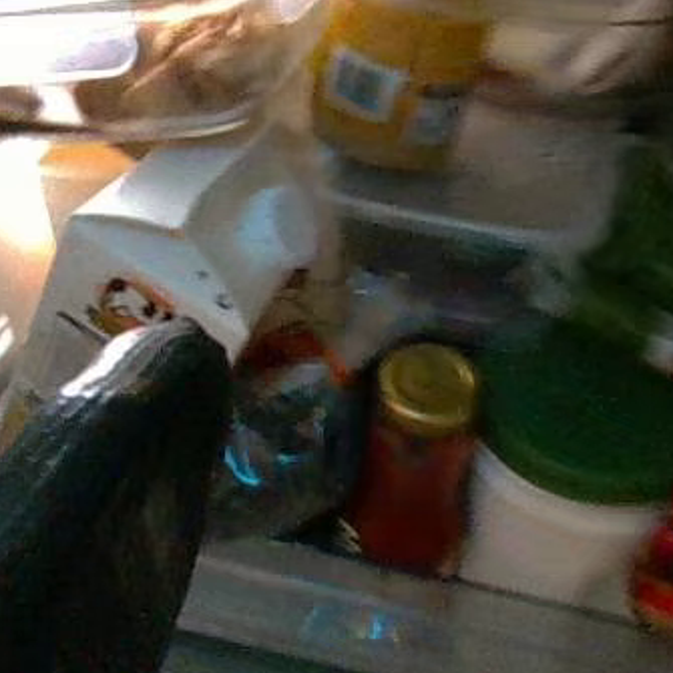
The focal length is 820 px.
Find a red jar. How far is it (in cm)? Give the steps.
Position in the image: (418, 459)
Opposite edges: (367, 446), (471, 469)
Size in the image = √((471 - 367)² + (469 - 446)²) = 107 px
Real size ≈ 4.0 cm
Distance from the camera = focal length × real size / size in the image = 820 × 4.0 / 107 = 30.7 cm
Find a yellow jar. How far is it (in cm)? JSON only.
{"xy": [402, 37], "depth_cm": 29.8}
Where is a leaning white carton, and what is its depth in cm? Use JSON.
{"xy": [171, 288], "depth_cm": 26.2}
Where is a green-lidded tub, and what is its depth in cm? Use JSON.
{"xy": [573, 481], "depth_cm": 29.6}
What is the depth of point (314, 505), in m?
0.324
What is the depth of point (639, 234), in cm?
30.3
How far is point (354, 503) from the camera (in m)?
0.329
